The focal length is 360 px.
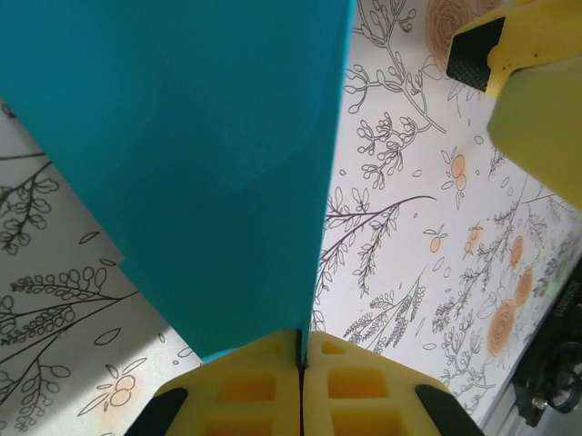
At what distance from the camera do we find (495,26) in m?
0.117

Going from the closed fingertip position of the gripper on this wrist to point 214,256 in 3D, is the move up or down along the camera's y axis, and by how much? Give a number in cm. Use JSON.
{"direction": "up", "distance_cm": 2.4}

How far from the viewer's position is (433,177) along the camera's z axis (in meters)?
0.172

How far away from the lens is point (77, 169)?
0.271 feet

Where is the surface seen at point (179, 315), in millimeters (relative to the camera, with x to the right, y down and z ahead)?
(-33, 28, 103)

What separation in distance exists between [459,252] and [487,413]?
150mm

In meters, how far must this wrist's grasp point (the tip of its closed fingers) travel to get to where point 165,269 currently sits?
0.042

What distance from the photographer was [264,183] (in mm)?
85

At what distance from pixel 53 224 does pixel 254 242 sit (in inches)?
1.86

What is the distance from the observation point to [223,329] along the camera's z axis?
104 mm

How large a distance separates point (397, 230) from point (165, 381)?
0.365 feet

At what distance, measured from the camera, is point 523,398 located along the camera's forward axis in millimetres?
287

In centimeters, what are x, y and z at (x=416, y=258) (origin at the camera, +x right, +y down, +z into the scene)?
(6.0, 2.0, 17.4)

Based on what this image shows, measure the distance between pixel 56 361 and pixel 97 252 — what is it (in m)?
0.028

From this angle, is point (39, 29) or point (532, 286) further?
point (532, 286)

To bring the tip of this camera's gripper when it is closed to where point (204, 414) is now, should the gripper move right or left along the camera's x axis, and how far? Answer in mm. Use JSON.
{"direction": "left", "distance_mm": 16}

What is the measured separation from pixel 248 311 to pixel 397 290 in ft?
0.303

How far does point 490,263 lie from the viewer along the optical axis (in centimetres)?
22.4

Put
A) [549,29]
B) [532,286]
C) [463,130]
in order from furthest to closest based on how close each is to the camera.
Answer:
[532,286] > [463,130] > [549,29]

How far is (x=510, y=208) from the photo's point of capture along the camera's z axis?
230mm

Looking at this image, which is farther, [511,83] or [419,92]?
[419,92]

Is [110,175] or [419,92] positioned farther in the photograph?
[419,92]

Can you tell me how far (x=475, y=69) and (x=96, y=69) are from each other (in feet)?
0.395

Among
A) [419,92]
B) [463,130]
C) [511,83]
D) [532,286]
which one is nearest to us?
[511,83]

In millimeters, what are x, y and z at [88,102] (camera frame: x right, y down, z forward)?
(-46, -26, 79)

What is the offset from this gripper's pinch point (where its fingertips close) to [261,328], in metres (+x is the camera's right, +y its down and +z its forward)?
(-0.011, -0.003, 0.007)

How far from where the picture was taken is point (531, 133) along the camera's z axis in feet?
0.226
